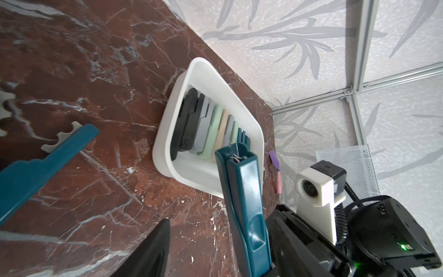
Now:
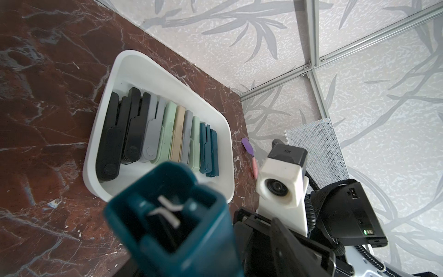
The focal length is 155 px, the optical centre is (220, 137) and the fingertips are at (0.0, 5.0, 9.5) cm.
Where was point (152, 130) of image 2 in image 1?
[203, 126]
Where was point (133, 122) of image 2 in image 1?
[191, 117]
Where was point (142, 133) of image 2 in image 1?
[195, 127]
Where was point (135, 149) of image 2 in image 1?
[189, 140]
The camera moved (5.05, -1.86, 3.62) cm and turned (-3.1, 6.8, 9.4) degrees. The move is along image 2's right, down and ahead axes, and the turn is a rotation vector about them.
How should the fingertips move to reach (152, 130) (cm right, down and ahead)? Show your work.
In image 1: (203, 126)
Lens distortion: small
Without the rotation = (203, 126) rotated by (3.1, -6.8, -9.4) degrees = (182, 122)
Shift in x = 182 − 152 = 30 px
Pixels from centre = 182 − 220 = -38 px
Depth = (focal length × move right − pixels from centre × move ahead) / shift = (155 × 5.05 − (-38) × 3.62) / 30 = (782.75 − (-137.56)) / 30 = 920.31 / 30 = 30.7 cm
Right of the camera = (x − centre x) × depth / focal length = (152 − 220) × 30.7 / 155 = -13.5 cm
Down from the camera = (y − centre y) × depth / focal length = (130 − 137) × 30.7 / 155 = -1.4 cm
From the fingertips = (right, down, depth) − fingertips = (-13.5, -1.4, 30.7) − (0.0, 5.0, 9.5) = (-13.5, -6.4, 21.2) cm
Would closing now pinch that exact spot? no
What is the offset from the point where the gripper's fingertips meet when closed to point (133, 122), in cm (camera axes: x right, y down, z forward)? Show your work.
In image 1: (191, 117)
Lens distortion: small
Without the rotation = (191, 117) rotated by (3.1, -6.8, -9.4) degrees = (167, 114)
Shift in x = 167 − 133 = 34 px
Pixels from centre = 167 − 220 = -53 px
Depth = (focal length × move right − pixels from centre × move ahead) / shift = (155 × 5.05 − (-53) × 3.62) / 34 = (782.75 − (-191.86)) / 34 = 974.61 / 34 = 28.7 cm
Right of the camera ≈ -16.0 cm
Down from the camera ≈ -2.6 cm
From the fingertips = (right, down, depth) − fingertips = (-16.0, -2.6, 28.7) − (0.0, 5.0, 9.5) = (-16.0, -7.6, 19.2) cm
Would closing now pinch that exact spot? no
